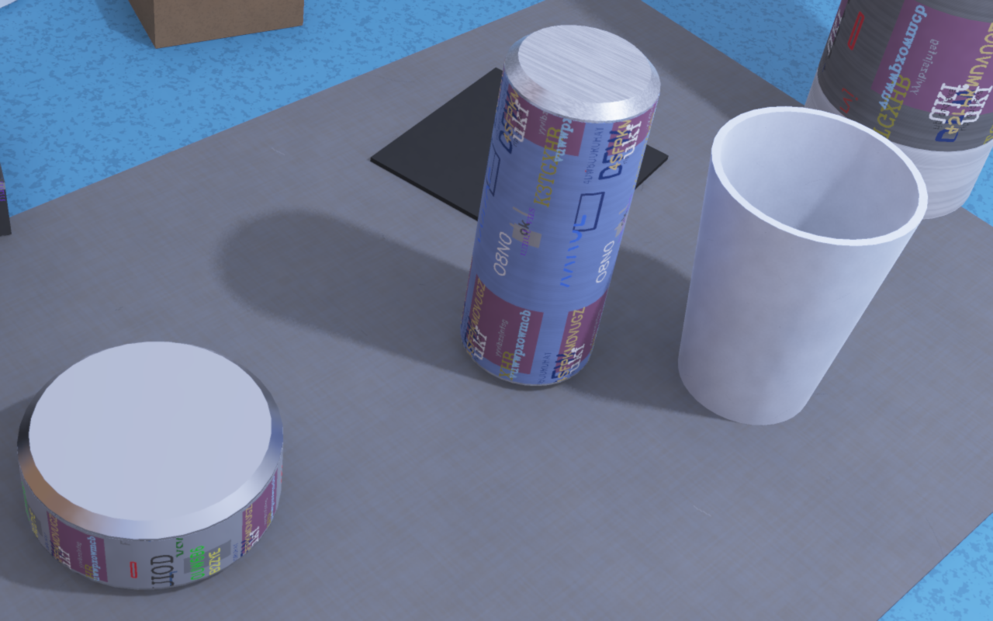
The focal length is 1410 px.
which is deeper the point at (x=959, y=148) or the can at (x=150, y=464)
the point at (x=959, y=148)
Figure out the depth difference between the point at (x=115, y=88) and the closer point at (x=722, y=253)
around 5.9 inches
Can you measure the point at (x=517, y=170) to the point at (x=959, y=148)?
around 9.9 inches
